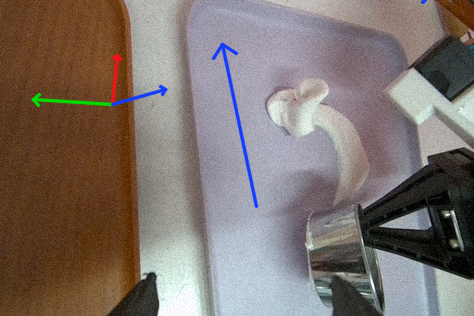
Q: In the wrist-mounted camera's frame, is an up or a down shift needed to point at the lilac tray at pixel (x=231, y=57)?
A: Up
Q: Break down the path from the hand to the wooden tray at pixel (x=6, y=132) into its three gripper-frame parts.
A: 0.118 m to the left, 0.043 m up, 0.052 m forward
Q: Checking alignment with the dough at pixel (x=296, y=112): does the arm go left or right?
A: Right
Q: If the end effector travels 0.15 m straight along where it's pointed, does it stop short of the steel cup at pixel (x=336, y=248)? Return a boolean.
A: False
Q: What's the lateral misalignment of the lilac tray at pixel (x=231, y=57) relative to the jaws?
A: 0.008 m to the left
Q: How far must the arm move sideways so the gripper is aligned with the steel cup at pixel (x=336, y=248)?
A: 0.066 m to the right
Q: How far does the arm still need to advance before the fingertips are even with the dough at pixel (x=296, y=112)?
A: About 0.117 m
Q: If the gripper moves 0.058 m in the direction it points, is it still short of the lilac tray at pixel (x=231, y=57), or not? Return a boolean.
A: True
